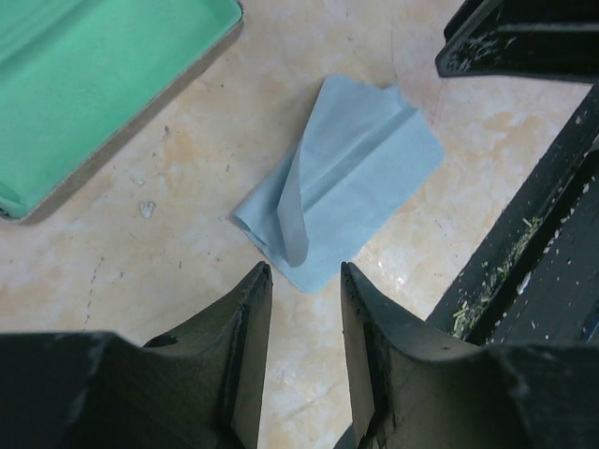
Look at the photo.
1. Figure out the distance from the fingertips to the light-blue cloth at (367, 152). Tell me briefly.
That's about 0.109m.
